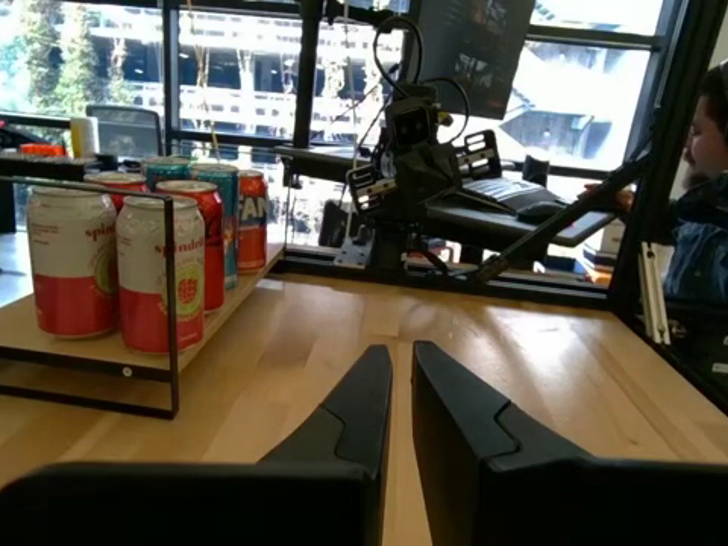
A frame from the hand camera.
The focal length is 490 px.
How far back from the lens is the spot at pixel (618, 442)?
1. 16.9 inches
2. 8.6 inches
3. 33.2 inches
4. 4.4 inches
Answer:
1. 16.9 inches
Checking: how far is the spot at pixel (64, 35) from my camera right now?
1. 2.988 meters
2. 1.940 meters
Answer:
1. 2.988 meters
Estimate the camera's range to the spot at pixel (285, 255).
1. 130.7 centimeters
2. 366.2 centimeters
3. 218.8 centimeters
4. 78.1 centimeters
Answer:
4. 78.1 centimeters
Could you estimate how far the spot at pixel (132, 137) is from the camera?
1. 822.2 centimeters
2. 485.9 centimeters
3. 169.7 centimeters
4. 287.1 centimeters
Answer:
4. 287.1 centimeters
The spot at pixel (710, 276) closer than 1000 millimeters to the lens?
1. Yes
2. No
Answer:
1. Yes
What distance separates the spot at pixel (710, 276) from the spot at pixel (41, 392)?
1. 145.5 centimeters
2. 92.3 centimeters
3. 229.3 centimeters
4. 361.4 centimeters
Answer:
2. 92.3 centimeters
